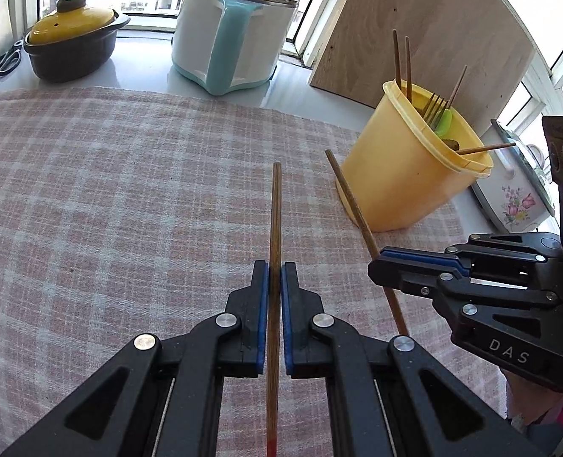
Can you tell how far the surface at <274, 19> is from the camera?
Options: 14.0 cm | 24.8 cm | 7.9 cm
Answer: 24.8 cm
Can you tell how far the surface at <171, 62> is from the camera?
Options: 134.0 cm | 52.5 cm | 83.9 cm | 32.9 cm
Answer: 32.9 cm
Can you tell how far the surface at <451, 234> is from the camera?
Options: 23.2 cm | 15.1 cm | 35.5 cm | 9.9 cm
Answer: 35.5 cm
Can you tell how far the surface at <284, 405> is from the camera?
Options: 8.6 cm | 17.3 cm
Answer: 17.3 cm
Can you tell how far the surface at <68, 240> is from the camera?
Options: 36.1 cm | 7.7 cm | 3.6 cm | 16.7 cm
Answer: 16.7 cm
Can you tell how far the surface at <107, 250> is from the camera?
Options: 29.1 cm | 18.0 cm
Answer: 18.0 cm
